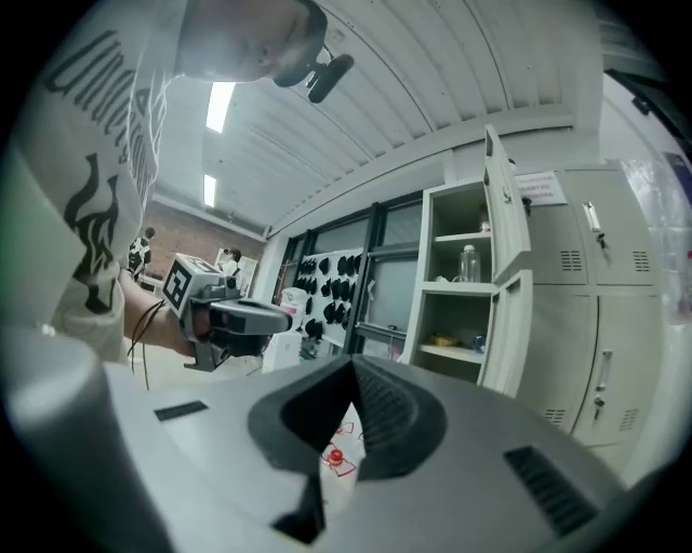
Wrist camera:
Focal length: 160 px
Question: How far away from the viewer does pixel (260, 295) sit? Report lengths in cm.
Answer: 357.1cm

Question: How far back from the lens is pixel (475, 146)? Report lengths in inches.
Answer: 37.2in

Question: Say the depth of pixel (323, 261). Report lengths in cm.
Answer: 249.8cm

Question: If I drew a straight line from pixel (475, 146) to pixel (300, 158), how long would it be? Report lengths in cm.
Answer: 192.2cm

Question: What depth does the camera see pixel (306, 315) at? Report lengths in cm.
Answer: 253.4cm

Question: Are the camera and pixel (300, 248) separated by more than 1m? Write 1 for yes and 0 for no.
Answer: 1

